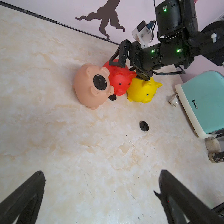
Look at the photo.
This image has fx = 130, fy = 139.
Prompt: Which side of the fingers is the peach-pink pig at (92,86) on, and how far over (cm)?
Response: Left by 2.0cm.

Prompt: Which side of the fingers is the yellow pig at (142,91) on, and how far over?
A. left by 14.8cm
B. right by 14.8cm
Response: B

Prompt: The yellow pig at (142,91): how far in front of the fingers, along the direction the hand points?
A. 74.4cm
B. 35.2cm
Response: B

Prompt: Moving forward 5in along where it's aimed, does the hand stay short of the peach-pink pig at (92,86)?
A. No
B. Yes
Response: B

